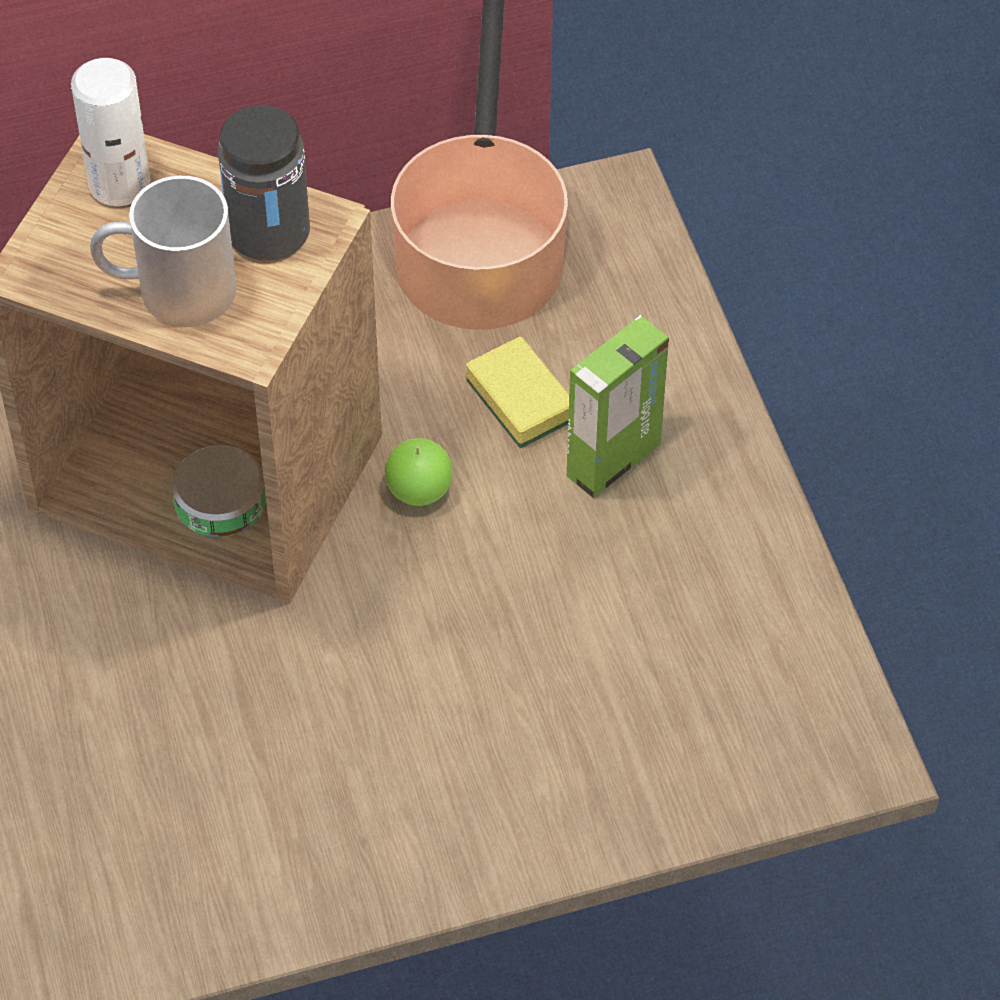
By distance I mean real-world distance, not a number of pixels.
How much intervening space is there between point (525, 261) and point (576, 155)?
1.32 meters

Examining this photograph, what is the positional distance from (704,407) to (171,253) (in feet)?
2.11

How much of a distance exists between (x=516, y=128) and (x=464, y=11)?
22.1cm

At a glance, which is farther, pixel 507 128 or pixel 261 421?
pixel 507 128

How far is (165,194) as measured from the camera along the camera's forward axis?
2.41 m

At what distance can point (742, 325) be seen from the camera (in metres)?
3.90

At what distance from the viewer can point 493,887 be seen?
8.204 ft

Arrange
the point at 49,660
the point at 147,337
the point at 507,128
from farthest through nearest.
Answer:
the point at 507,128 > the point at 49,660 > the point at 147,337

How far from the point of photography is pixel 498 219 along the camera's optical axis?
2.92 metres

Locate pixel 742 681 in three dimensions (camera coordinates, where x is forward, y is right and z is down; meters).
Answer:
(2.619, 0.217, 0.162)

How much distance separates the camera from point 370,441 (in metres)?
2.74

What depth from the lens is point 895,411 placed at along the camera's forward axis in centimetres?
382.2

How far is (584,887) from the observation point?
2.50 meters

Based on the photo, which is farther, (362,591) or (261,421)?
(362,591)

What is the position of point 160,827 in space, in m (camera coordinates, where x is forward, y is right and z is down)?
(2.533, -0.293, 0.283)

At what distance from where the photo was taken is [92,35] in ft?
10.27

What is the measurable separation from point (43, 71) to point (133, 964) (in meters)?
1.11
